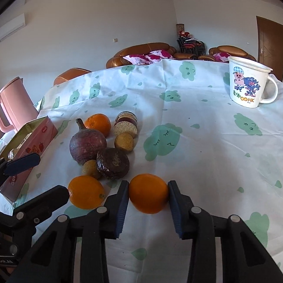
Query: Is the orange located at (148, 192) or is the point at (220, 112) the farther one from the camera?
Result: point at (220, 112)
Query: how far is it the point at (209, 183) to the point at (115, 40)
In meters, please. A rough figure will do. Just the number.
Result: 3.18
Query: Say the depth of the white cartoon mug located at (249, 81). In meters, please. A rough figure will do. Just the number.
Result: 0.17
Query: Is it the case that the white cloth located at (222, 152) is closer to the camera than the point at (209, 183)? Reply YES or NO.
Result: NO.
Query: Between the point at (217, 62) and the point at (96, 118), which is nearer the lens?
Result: point at (96, 118)
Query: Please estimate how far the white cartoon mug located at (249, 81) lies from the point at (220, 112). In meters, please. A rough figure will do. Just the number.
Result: 0.09
